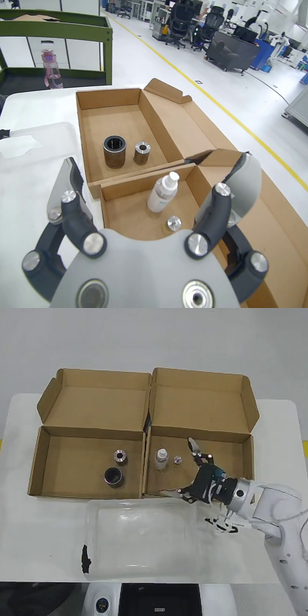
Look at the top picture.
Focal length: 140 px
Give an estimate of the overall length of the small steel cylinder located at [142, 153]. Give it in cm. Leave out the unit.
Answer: 6.1
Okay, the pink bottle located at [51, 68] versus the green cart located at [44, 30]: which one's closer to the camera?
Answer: green cart
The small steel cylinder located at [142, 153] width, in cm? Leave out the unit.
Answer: 3.7
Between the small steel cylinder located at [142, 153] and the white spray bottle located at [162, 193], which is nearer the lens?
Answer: white spray bottle
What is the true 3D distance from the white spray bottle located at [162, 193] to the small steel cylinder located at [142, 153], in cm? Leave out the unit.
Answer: 12.6
